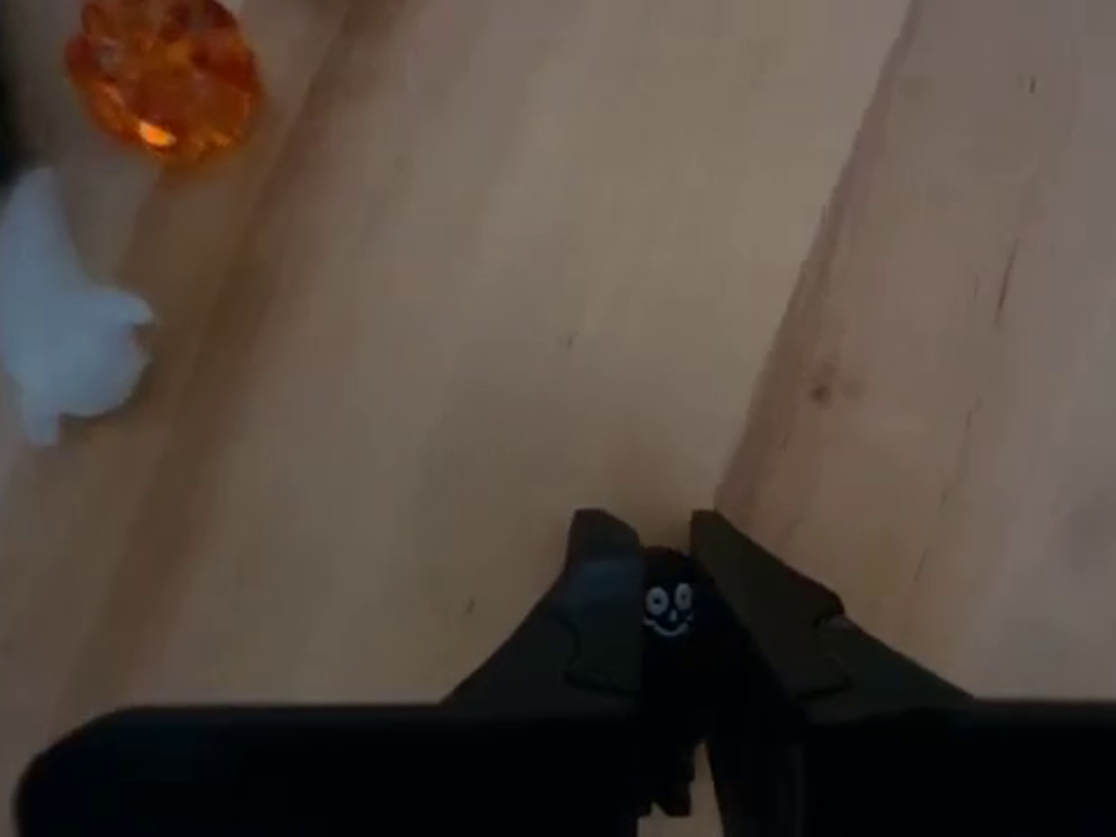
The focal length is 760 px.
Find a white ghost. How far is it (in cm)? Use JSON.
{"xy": [63, 326], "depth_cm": 9.3}
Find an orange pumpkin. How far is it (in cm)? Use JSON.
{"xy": [161, 66], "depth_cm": 9.6}
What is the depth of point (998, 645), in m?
0.11
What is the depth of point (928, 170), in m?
0.11
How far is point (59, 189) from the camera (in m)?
0.10
